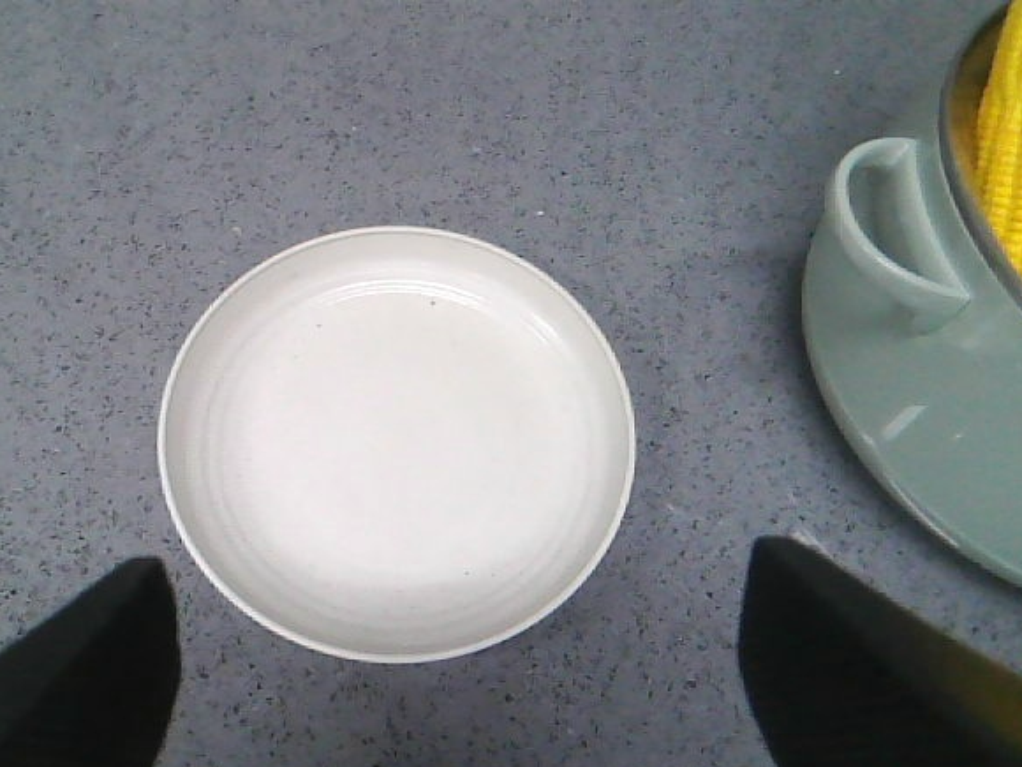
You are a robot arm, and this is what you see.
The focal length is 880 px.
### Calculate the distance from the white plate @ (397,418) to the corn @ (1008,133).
25 cm.

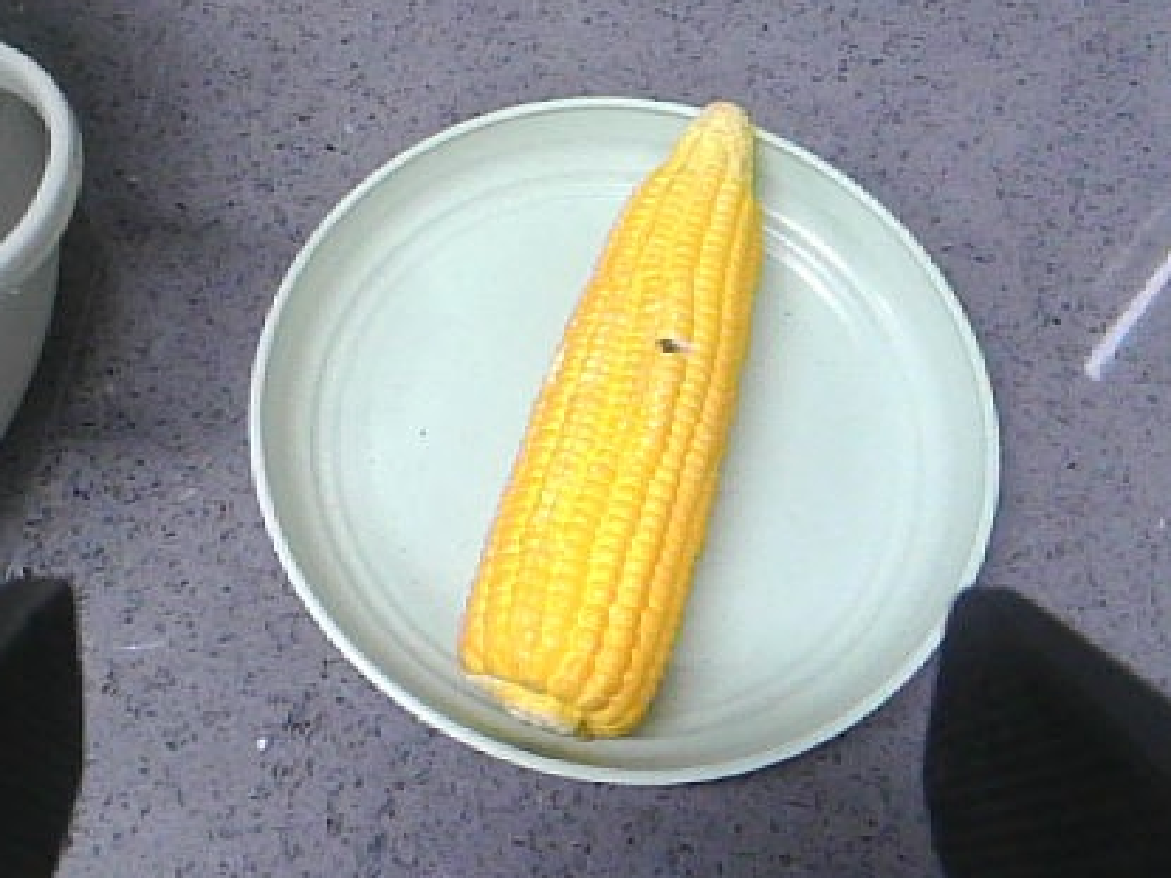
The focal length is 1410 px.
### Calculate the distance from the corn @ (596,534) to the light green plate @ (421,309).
10 cm.

